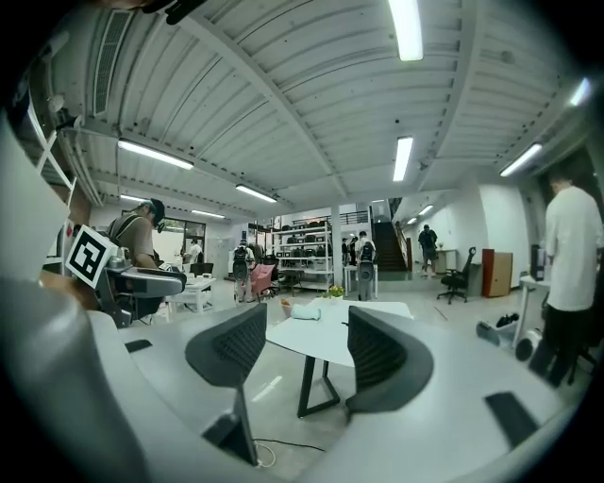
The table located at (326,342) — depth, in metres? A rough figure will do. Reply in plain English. The camera is 0.5 m from the table located at (326,342).
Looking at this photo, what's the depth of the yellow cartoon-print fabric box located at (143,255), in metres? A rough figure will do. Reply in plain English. I don't see any yellow cartoon-print fabric box in this image.
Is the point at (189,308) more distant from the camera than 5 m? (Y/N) N
